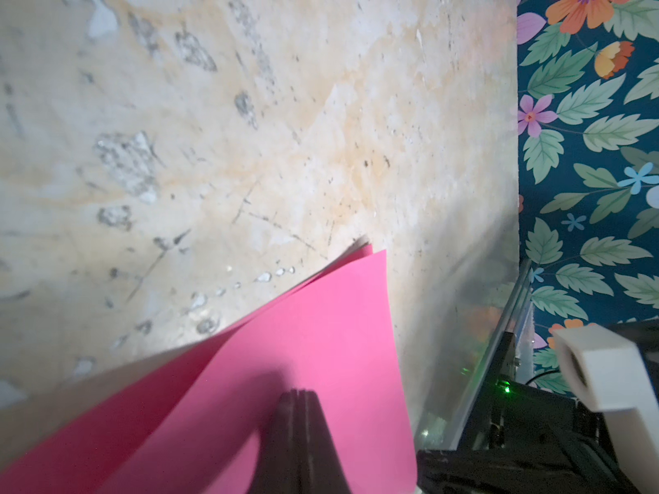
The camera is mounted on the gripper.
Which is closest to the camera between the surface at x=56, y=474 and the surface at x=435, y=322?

The surface at x=56, y=474

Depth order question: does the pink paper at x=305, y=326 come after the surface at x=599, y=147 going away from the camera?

No

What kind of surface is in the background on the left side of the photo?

A worn, speckled cream surface

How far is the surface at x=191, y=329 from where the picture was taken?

71 mm

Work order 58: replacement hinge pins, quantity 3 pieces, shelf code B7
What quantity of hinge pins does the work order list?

3 pieces

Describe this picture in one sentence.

A folded bright pink sheet lies on a worn, speckled cream surface, with dark gripper parts at the bottom and a dark teal floral pattern at the upper right.

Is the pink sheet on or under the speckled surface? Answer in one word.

On

